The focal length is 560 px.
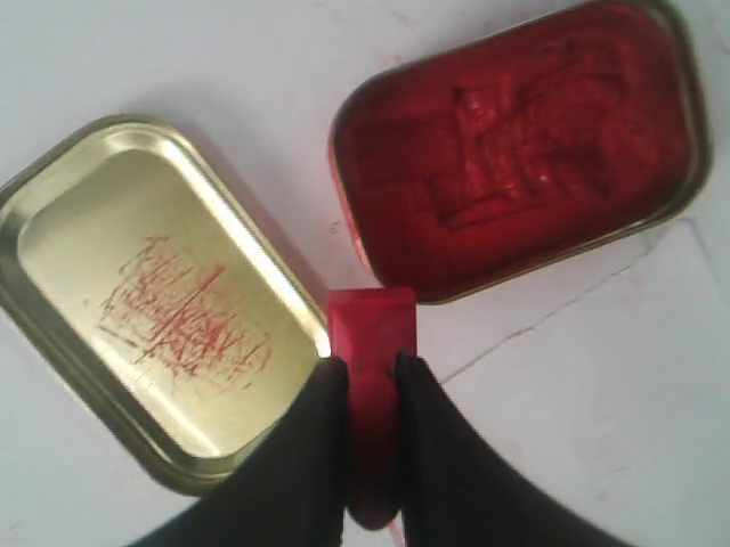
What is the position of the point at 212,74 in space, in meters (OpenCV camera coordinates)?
(-0.055, -0.063, 0.206)

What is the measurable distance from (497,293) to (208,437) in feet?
0.418

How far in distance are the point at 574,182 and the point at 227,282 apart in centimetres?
13.7

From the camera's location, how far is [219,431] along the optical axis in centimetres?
21.9

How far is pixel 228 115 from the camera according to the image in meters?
0.208

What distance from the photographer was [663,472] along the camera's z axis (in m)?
0.244

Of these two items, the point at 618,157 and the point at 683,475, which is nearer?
the point at 618,157

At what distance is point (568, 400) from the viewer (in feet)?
0.775

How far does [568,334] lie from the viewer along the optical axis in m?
0.234

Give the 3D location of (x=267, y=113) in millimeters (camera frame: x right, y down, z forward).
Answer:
(-36, -50, 209)

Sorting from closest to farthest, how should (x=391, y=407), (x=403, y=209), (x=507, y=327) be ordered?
(x=391, y=407) < (x=403, y=209) < (x=507, y=327)

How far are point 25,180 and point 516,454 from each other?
0.216 meters

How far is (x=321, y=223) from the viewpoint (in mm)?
215

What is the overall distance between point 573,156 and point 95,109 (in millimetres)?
178

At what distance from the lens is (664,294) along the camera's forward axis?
23.7cm

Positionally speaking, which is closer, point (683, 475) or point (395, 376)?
point (395, 376)

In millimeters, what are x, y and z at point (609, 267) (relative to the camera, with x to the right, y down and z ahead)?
(102, 8, 233)

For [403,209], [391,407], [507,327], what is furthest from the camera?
[507,327]

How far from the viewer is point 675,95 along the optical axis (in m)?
0.216

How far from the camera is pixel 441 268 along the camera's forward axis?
0.208 meters

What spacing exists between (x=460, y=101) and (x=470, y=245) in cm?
5.3

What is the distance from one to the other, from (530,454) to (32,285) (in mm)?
206

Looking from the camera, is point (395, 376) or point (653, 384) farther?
point (653, 384)
